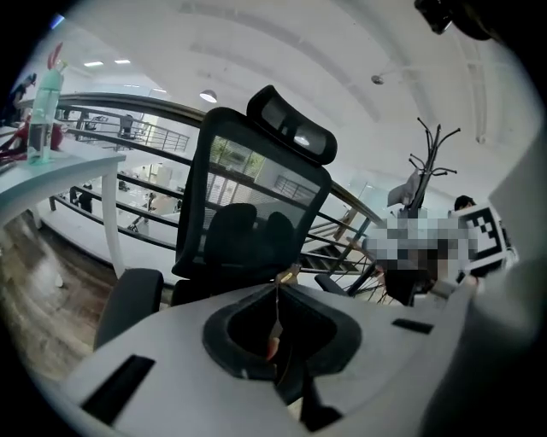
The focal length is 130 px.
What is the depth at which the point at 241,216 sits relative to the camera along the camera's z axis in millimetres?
384

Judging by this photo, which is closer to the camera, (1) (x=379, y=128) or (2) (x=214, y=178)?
(2) (x=214, y=178)

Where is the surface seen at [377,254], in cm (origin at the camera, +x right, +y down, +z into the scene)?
(14.2, 5.1, 14.8)

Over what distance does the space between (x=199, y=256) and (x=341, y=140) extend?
15.195 ft

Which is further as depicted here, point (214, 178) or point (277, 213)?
point (277, 213)

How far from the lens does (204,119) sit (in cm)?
26.3

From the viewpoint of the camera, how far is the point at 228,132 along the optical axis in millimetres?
305

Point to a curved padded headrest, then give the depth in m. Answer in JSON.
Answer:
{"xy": [291, 127], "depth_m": 0.391}

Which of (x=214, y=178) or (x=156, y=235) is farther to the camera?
(x=156, y=235)

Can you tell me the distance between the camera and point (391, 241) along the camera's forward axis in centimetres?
13.3

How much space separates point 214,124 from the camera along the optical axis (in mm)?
278

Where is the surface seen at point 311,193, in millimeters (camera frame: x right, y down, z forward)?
(147, -100, 498)

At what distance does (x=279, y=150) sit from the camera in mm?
392

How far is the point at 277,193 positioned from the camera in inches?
16.91

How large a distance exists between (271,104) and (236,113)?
110mm

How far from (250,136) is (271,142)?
0.226ft

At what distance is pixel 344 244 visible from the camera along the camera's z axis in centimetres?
108.6

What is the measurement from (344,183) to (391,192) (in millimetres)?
3636
